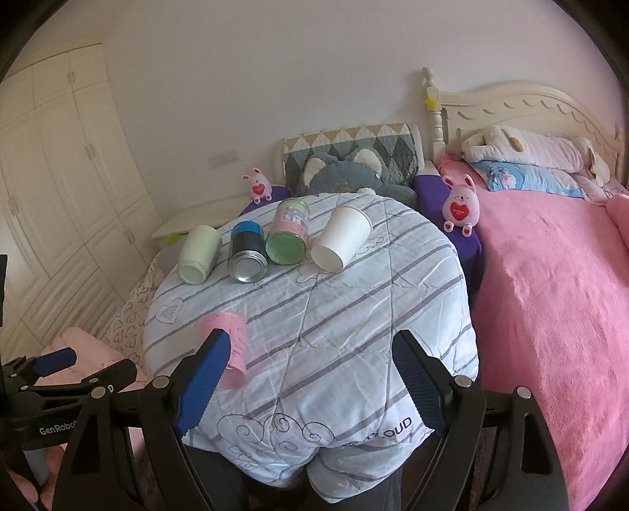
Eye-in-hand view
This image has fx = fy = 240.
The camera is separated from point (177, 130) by 135.3 centimeters.
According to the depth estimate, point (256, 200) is 108.8 centimeters from the camera.
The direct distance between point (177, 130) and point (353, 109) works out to 123.0 centimeters.
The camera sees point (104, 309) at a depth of 138.2 centimeters.
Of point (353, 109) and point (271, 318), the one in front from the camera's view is point (271, 318).
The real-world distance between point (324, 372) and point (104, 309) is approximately 201.5 centimeters.
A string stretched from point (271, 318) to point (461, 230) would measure 57.3 centimeters.
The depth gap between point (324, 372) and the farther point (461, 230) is 35.1 centimeters.
